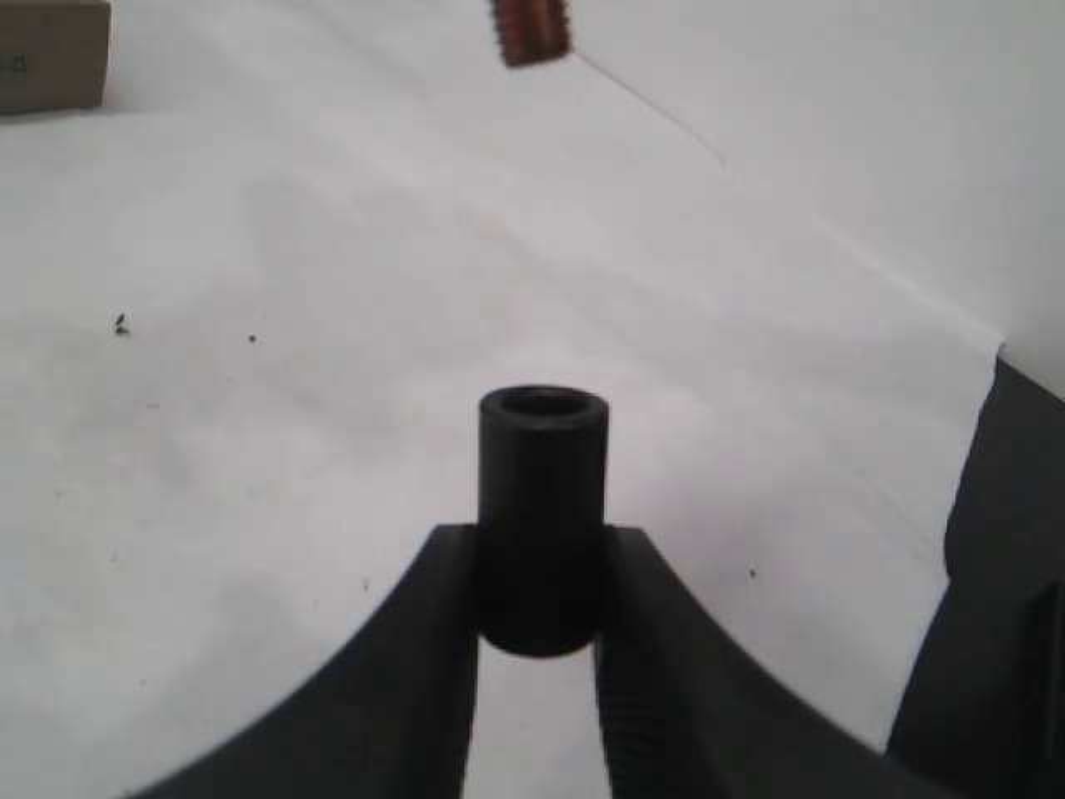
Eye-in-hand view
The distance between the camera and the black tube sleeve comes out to 10.6 centimetres.
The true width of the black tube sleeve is 1.7 centimetres.
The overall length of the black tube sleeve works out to 3.8 centimetres.
